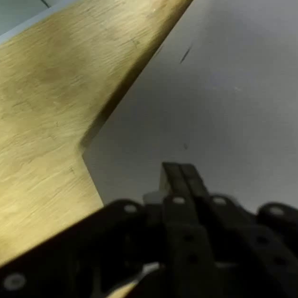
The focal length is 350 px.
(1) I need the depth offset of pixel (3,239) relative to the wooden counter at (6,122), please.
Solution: 9 centimeters.
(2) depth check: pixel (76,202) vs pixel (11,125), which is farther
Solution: Pixel (76,202).
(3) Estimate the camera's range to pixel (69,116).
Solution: 46 centimeters.
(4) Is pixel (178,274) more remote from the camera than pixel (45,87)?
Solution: No.
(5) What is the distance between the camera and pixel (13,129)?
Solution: 44 centimeters.
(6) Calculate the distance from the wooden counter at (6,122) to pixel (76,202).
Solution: 18 centimeters.
